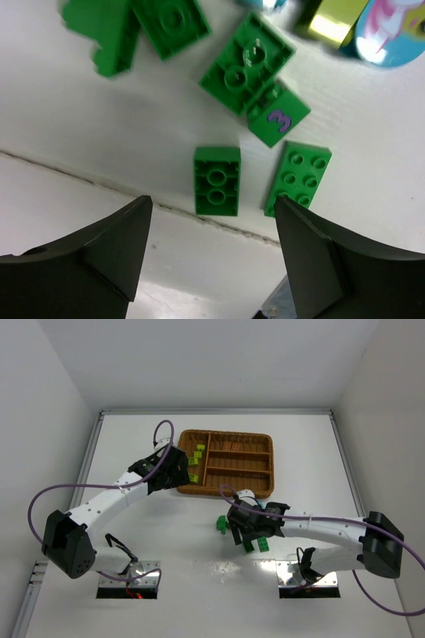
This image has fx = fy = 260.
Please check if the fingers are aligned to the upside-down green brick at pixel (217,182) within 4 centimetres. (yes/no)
Yes
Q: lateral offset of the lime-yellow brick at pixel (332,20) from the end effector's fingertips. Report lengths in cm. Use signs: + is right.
+5.8
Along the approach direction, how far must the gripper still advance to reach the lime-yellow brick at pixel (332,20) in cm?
4.9
